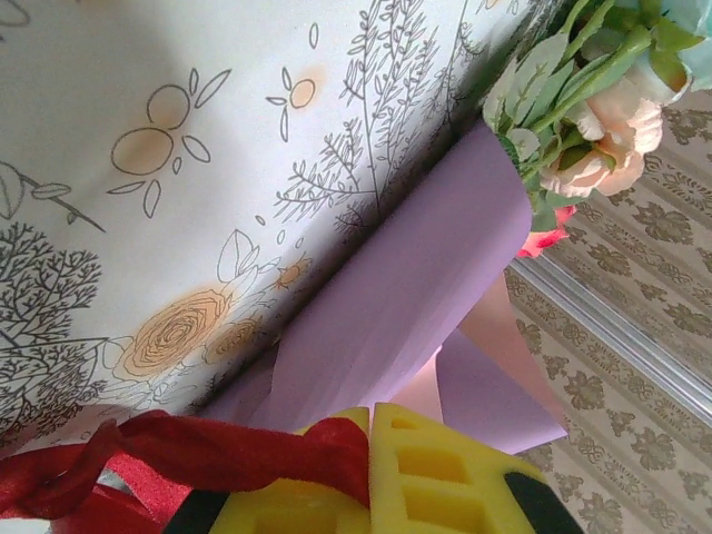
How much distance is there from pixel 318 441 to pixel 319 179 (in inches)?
3.69

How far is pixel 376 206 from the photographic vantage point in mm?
204

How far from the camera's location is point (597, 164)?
0.237 m

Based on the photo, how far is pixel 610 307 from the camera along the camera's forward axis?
0.749 meters

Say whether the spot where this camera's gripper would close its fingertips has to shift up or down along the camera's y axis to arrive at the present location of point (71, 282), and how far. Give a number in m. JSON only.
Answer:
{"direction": "up", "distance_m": 0.031}

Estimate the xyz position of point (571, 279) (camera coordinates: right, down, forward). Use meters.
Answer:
(0.379, 0.022, 0.772)

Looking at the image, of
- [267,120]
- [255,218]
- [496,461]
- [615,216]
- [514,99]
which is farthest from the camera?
[615,216]

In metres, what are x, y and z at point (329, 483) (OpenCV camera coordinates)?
(-0.005, 0.034, 0.068)

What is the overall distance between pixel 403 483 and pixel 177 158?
77 millimetres

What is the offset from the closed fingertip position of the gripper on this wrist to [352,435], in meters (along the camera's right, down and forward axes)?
(-0.003, -0.005, -0.017)

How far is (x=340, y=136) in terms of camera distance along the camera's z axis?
13.7 centimetres

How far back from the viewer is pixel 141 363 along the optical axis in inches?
5.54

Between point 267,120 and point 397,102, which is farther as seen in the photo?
point 397,102

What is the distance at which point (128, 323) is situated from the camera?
120 millimetres

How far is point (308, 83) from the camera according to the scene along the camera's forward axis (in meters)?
0.108

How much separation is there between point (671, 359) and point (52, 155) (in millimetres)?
886

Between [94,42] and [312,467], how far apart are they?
0.244 ft

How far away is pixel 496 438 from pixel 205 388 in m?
0.140

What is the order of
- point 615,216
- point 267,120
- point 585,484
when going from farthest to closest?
point 585,484, point 615,216, point 267,120

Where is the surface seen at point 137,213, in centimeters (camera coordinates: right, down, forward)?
(-4.9, -1.2, 9.4)

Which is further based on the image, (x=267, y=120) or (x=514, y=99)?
(x=514, y=99)

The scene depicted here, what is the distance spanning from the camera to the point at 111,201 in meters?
0.087

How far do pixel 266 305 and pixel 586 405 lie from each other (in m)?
0.740

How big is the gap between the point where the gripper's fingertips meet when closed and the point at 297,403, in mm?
84

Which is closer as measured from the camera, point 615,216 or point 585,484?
point 615,216

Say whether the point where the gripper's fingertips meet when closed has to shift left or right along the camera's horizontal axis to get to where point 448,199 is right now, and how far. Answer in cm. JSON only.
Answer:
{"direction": "right", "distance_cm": 3.4}

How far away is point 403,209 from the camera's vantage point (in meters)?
0.191
